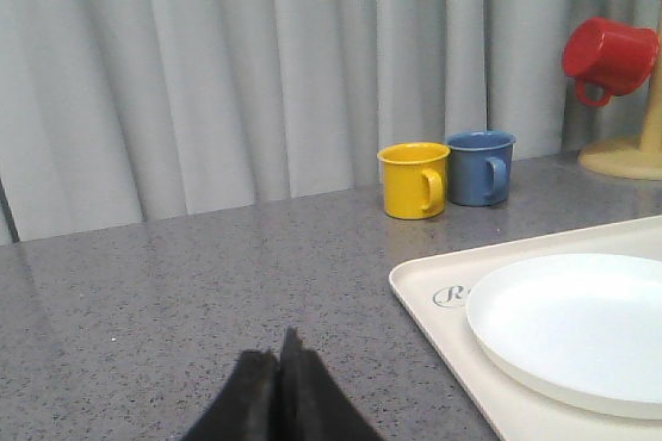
Input: Teleop here, how wide is the blue mug so I can set the jaws? [mm] Reply in plain English.
Output: About 63 mm.
Input: Can you estimate how far the round white plate at (568, 322) is from the blue mug at (480, 157)? [mm] Reply in plain English.
Output: approx 258 mm
